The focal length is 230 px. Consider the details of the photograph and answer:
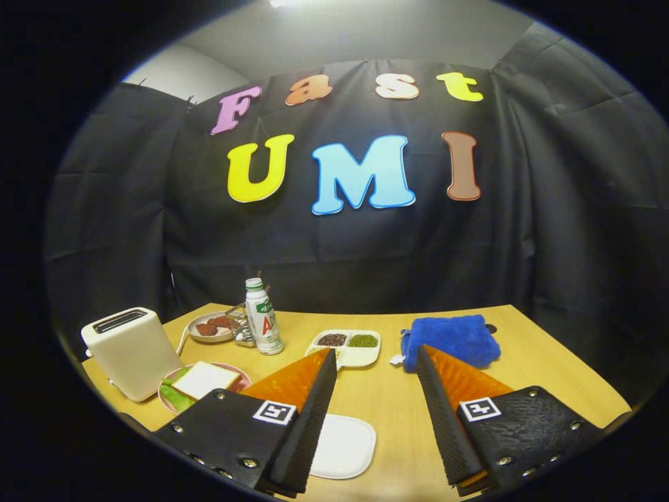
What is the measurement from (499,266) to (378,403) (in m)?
0.680

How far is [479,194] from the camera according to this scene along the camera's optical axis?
0.658 meters

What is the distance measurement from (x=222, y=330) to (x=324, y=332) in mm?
312

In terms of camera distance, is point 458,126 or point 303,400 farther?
point 458,126

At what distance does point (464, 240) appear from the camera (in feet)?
2.266

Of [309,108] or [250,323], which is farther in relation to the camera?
[309,108]

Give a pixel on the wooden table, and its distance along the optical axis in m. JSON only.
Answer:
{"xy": [539, 376], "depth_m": 0.218}

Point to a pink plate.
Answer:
[237, 380]

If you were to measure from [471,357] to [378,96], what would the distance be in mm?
1019

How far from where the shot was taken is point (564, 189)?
44.2 cm

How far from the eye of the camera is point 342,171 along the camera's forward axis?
2.481 feet

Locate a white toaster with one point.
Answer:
(129, 351)

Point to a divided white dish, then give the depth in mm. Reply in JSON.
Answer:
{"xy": [352, 346], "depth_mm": 472}

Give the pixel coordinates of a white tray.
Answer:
(343, 446)

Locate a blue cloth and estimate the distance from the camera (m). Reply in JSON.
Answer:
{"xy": [449, 340], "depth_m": 0.351}

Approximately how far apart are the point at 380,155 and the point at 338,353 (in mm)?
708

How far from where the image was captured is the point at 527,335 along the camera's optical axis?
362 mm

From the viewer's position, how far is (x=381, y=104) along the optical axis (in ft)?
2.309

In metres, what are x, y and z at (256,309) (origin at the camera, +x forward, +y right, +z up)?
(0.463, -0.175, -0.140)

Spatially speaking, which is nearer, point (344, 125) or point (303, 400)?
point (303, 400)

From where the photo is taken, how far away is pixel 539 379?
0.210m

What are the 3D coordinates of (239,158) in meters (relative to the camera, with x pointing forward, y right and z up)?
(0.854, -0.430, 0.451)

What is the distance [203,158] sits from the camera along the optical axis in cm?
89.2
